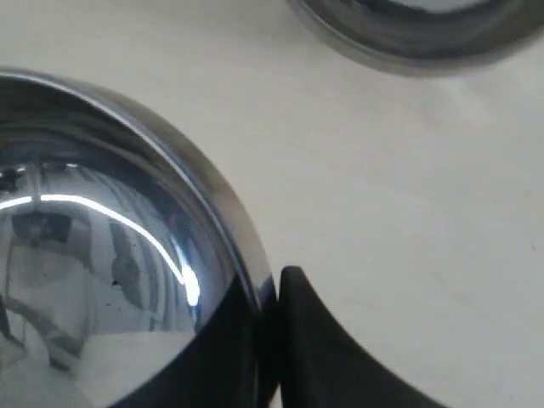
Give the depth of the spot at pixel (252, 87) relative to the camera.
approx. 23.3cm

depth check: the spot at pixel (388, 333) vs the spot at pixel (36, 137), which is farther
the spot at pixel (388, 333)

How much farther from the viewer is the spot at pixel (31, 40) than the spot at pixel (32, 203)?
approx. 10.6cm

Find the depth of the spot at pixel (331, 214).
approx. 22.6cm

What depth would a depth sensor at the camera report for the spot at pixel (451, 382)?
approx. 21.9cm

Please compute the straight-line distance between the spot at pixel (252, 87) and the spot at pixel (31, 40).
approx. 13.5cm

